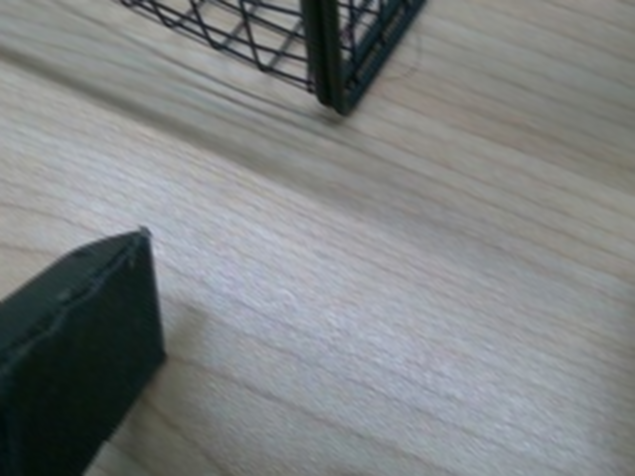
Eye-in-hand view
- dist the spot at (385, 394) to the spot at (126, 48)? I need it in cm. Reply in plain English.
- Straight-line distance, the spot at (385, 394) to the spot at (126, 48): 9.9 centimeters.
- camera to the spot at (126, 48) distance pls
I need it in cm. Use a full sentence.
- Measured from the camera, the spot at (126, 48) is 13.1 centimeters away.
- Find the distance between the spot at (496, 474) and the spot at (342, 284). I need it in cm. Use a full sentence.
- The spot at (342, 284) lies at a distance from the spot at (496, 474) of about 4.1 centimeters.
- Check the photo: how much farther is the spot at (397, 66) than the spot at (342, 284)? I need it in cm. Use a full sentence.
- The depth of the spot at (397, 66) exceeds that of the spot at (342, 284) by 2.0 centimeters.
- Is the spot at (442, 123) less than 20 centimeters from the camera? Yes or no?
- yes
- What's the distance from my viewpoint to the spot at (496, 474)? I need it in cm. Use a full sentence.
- Looking through the camera, the spot at (496, 474) is about 8.6 centimeters away.
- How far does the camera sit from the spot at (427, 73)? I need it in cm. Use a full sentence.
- The z-distance from the camera to the spot at (427, 73) is 12.1 centimeters.
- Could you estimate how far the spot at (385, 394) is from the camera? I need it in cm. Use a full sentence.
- The depth of the spot at (385, 394) is 9.3 centimeters.
